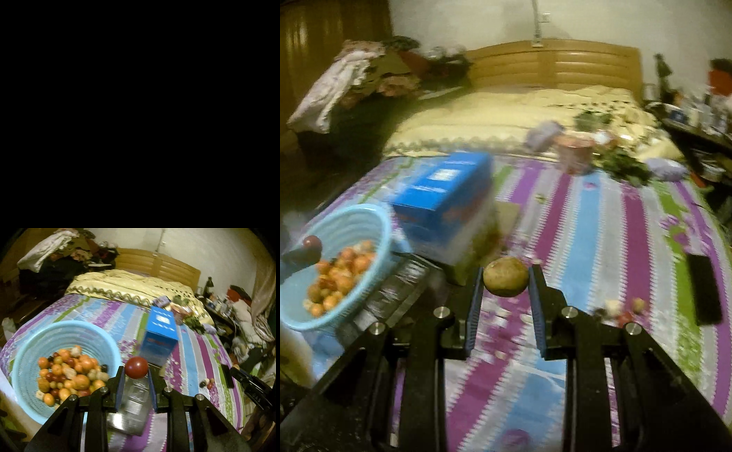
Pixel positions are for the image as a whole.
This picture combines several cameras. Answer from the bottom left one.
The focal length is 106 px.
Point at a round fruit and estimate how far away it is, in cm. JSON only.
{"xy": [136, 367], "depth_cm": 10.8}
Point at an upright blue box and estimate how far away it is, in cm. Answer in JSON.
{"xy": [160, 338], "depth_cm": 23.8}
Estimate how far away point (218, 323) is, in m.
1.156
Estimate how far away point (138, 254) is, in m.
1.280
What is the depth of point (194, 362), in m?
0.460
